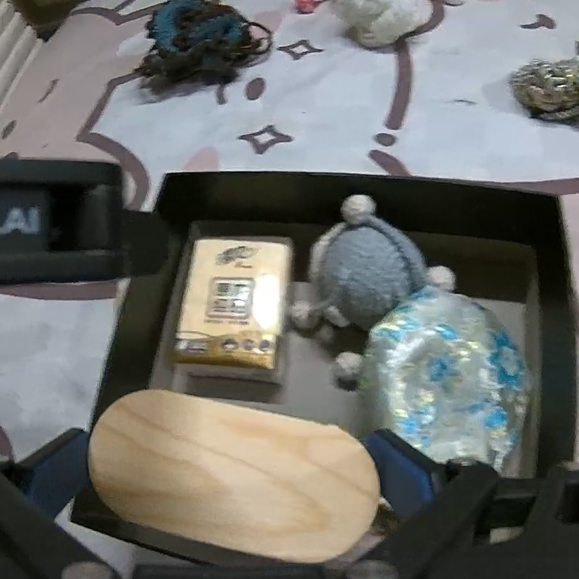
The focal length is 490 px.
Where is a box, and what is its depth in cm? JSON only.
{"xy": [500, 238], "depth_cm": 22.1}
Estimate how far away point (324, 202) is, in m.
0.235
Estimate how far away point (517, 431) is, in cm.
19.0
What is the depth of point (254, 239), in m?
0.257
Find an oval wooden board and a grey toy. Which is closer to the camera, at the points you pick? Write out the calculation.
Oval wooden board: pixel (207, 471), depth ≈ 12.1 cm
Grey toy: pixel (366, 267), depth ≈ 20.9 cm
Compare the depths: 12.1 < 20.9
Closer: oval wooden board
